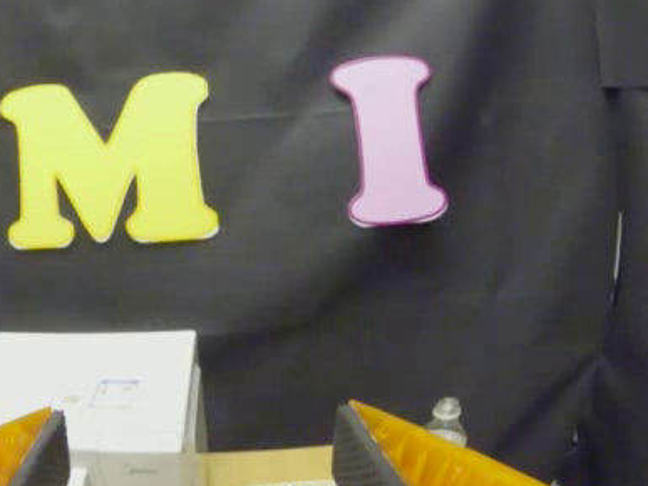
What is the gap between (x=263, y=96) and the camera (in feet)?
2.725

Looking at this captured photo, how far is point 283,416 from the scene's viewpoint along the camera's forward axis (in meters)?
0.931

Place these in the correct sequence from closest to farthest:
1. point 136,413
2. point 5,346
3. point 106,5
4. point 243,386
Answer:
point 136,413, point 5,346, point 106,5, point 243,386

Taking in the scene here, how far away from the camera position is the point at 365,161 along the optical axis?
0.869 m

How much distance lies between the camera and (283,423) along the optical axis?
0.934 m

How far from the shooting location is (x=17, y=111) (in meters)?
0.746

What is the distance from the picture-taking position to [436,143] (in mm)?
876

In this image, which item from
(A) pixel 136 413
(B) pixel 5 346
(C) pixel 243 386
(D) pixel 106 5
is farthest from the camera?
(C) pixel 243 386

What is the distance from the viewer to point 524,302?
3.126ft

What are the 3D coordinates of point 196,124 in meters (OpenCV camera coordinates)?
(-0.198, -0.214, 0.818)

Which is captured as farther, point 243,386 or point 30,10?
point 243,386

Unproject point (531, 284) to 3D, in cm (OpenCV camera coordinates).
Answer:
(39.1, 8.9, 94.6)

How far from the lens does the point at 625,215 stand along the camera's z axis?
0.900 meters

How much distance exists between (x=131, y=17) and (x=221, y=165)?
0.317 m

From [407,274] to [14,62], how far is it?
0.775 m

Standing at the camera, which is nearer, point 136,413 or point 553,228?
point 136,413

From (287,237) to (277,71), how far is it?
0.306m

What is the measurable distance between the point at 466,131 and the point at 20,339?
2.606 ft

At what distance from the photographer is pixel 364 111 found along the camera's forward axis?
0.854 metres

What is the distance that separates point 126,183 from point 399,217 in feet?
1.493

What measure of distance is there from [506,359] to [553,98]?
542 millimetres

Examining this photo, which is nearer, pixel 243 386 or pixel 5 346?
pixel 5 346

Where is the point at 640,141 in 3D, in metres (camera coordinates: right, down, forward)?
(0.585, -0.184, 0.829)
